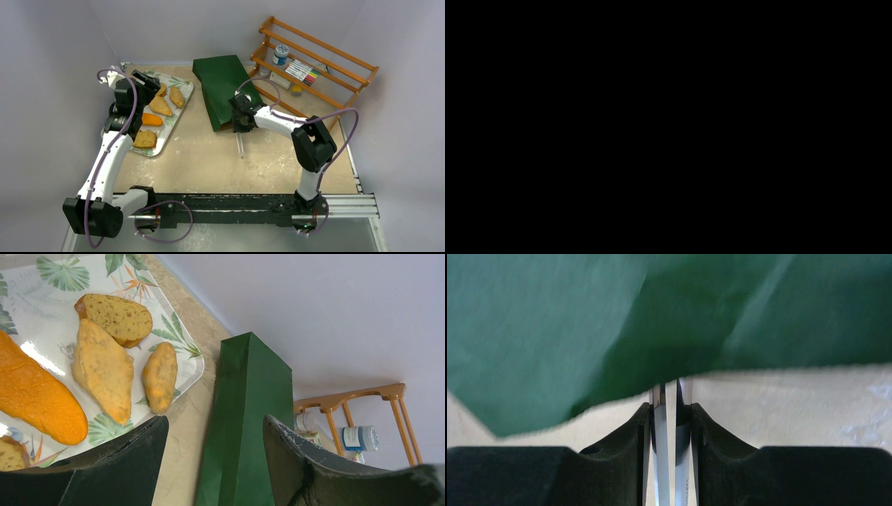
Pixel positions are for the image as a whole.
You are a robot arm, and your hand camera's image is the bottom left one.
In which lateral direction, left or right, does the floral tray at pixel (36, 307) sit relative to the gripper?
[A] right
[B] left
[B]

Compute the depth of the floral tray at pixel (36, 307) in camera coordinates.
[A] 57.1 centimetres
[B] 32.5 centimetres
[B]

